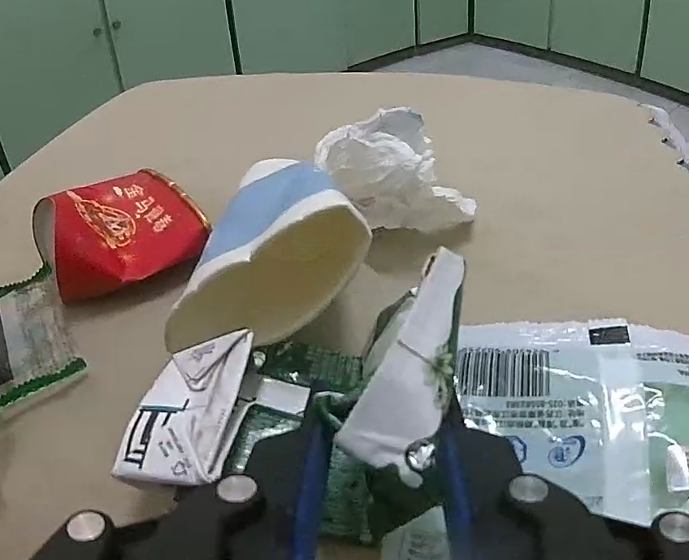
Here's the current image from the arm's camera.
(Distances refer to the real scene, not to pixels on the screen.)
- Distance, the spot at pixel column 280, row 397 to the spot at pixel column 397, row 54? Roughly is fine.
- approx. 2204mm
- From the spot at pixel column 293, row 245, how far is the spot at pixel column 454, row 130? Roughly is fine.
- approx. 219mm
- Find a torn green-and-white carton and give the pixel.
- column 405, row 385
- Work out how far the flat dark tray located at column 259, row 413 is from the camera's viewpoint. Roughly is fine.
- There isn't a flat dark tray in this view.
